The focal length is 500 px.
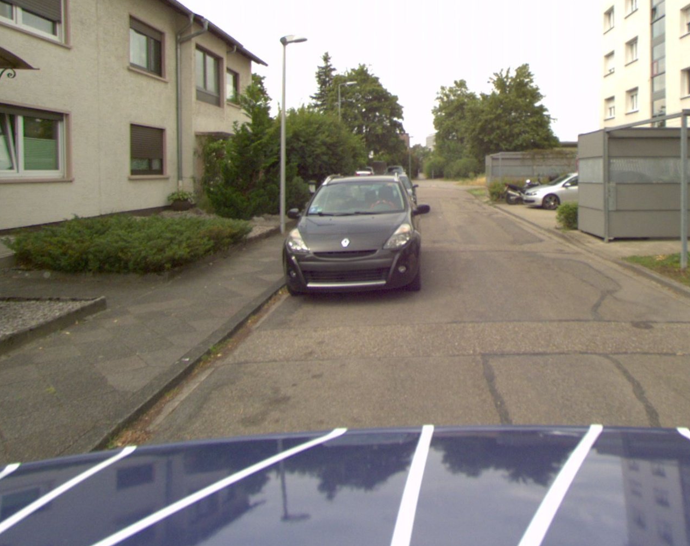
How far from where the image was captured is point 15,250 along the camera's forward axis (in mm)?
7443

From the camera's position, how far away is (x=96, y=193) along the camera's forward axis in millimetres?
12250

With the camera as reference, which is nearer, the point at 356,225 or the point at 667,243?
the point at 356,225

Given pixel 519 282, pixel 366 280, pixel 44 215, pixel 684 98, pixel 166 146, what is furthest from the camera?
pixel 684 98

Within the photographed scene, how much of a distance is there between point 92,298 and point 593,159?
899 centimetres

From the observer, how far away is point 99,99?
11924 millimetres

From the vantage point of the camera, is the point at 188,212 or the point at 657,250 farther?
the point at 188,212

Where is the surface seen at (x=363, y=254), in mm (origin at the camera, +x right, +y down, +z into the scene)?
(255, -219, 5693)

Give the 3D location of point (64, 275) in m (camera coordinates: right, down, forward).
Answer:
(-3.38, -0.05, 7.01)

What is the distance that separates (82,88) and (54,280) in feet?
20.8

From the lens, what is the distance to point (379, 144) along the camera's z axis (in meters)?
44.9

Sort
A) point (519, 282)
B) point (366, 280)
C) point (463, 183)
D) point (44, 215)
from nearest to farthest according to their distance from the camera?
point (366, 280)
point (519, 282)
point (44, 215)
point (463, 183)

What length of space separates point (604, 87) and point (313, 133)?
19.0 m

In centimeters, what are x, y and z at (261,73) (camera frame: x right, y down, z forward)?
(-799, -1958, 4838)

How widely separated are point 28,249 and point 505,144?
24.2 metres

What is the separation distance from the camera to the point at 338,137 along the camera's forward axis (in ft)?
82.7

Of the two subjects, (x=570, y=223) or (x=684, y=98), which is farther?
(x=684, y=98)

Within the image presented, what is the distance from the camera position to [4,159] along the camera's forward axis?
32.9ft

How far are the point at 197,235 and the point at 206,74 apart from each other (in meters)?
10.1

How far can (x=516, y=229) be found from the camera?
13.6 meters

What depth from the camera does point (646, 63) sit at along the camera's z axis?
22197mm

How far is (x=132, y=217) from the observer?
13.6m

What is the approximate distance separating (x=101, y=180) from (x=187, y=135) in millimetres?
3839
